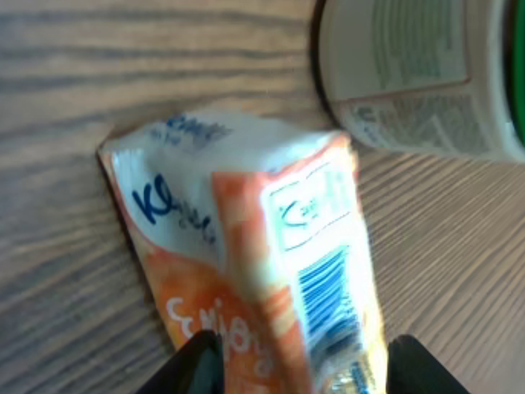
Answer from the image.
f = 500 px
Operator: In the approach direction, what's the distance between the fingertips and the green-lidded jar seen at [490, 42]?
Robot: 4.8 cm
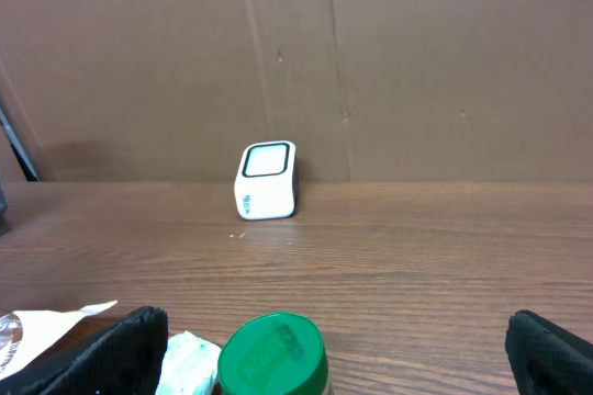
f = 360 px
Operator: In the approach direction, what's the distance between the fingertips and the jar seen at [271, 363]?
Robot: 7.9 cm
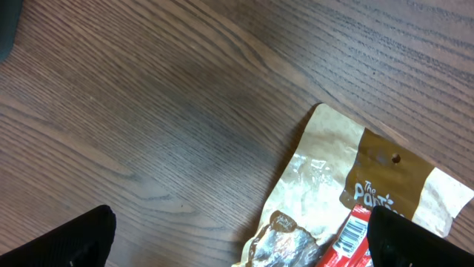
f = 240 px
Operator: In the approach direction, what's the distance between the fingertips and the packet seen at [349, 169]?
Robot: 8.6 cm
